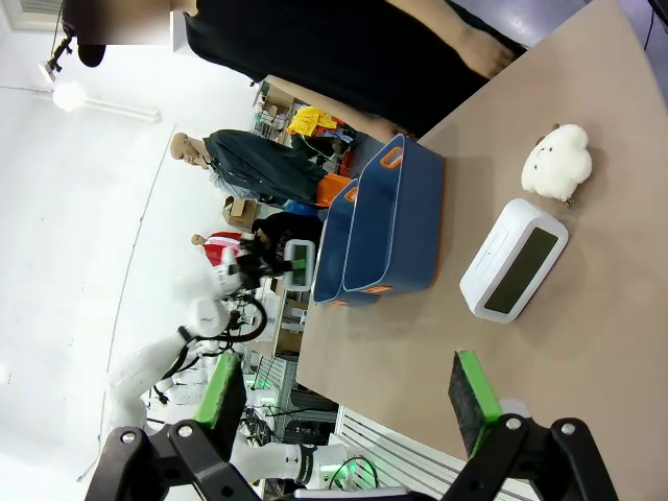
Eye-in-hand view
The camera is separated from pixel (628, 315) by 0.27 meters.
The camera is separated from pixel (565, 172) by 0.34 meters.
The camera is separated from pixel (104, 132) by 4.39 meters.
